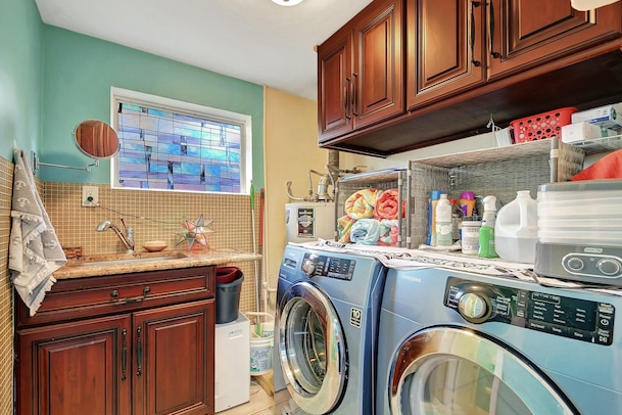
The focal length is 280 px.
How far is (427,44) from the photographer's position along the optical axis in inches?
48.9

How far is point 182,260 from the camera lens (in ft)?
4.97

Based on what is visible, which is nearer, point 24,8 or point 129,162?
point 24,8

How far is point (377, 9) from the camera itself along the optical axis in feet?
4.81

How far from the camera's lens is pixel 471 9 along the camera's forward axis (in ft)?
3.55

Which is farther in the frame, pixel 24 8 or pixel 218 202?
pixel 218 202

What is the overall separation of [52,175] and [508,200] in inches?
99.3

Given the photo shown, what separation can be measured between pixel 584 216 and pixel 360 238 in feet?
3.10

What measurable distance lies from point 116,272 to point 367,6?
1.84 m

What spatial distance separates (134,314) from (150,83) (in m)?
1.60

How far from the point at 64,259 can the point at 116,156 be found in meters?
1.01

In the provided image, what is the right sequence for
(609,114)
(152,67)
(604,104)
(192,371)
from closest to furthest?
(609,114) < (604,104) < (192,371) < (152,67)

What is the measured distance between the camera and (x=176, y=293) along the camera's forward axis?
4.80 ft

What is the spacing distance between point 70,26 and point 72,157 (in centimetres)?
81

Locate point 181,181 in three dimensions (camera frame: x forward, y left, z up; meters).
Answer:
(2.24, 1.03, 0.21)

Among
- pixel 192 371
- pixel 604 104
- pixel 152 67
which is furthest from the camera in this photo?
pixel 152 67

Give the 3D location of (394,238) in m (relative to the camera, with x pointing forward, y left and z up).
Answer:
(1.47, -0.43, -0.16)

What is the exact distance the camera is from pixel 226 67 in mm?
2219

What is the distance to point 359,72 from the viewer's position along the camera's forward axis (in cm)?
157

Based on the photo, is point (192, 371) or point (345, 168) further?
point (345, 168)

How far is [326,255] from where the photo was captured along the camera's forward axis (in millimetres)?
1265

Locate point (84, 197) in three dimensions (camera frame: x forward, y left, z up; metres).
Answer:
(1.78, 1.44, 0.06)

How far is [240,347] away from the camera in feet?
5.75
